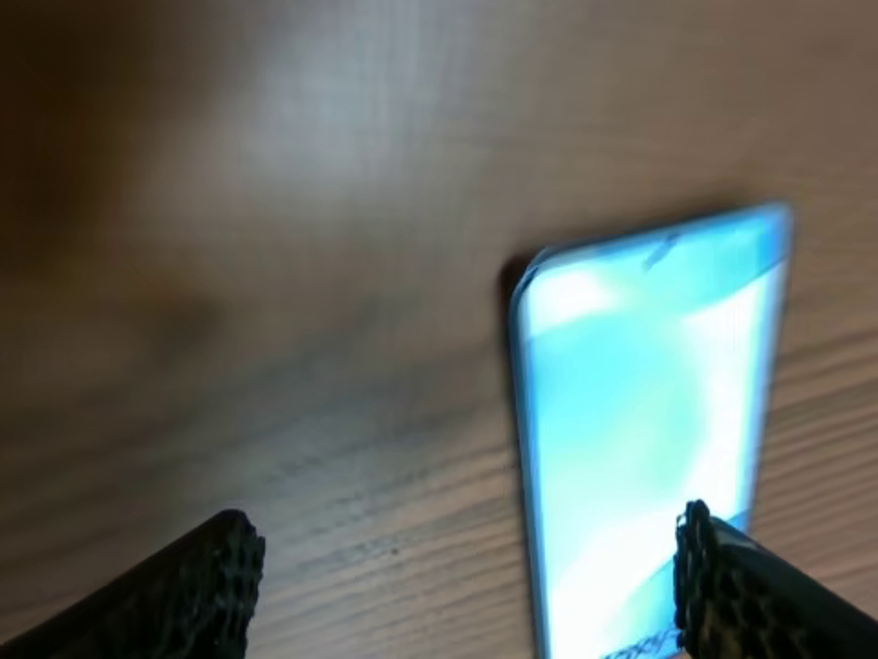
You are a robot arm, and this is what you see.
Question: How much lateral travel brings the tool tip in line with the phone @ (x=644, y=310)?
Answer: 4.3 cm right.

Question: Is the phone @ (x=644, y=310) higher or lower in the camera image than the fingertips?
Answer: Higher.

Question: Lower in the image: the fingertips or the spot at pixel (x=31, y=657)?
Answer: The spot at pixel (x=31, y=657).

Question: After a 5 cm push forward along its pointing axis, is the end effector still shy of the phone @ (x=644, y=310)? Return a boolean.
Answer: True

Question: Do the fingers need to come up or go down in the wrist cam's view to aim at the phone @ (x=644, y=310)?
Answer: Up.

